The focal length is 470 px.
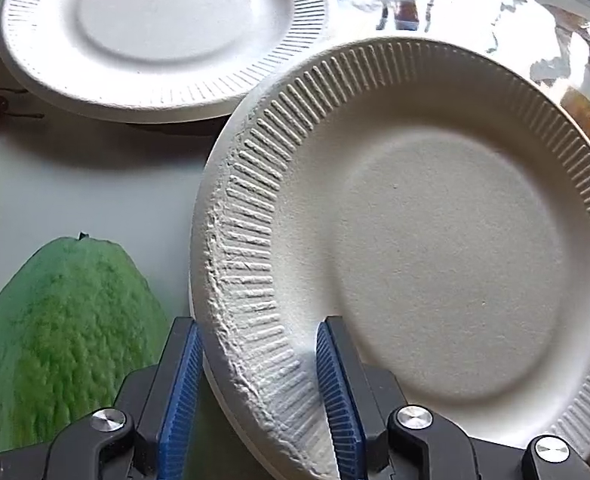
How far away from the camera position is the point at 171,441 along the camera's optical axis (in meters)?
0.077

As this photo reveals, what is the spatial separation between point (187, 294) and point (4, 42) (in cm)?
14.5

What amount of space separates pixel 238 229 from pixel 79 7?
0.166 meters

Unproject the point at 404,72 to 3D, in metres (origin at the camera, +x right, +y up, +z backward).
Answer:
(0.043, 0.063, -0.164)

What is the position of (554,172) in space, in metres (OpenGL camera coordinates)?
(0.109, 0.026, -0.171)

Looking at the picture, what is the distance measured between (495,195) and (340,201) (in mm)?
66

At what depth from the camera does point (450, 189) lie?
0.541 ft

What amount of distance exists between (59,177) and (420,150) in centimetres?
13.8

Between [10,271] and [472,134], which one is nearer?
[10,271]

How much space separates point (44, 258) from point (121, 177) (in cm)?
4.3

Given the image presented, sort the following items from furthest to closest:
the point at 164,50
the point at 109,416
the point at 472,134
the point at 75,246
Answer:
the point at 164,50 → the point at 472,134 → the point at 75,246 → the point at 109,416

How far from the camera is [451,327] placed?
0.145 m

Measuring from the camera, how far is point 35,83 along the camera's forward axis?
0.162 m

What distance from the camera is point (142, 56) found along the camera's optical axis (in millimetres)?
193

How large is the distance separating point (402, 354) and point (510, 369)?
4.3cm

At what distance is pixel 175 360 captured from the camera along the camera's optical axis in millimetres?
98

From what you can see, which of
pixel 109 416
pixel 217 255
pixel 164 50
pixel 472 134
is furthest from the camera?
pixel 164 50

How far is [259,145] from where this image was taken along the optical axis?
0.139 meters

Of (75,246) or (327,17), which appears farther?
(327,17)

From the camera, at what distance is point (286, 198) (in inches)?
5.57

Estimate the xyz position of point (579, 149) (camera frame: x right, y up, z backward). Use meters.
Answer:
(0.121, 0.036, -0.166)

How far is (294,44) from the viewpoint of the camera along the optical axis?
0.203 metres

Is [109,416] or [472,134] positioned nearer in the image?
[109,416]
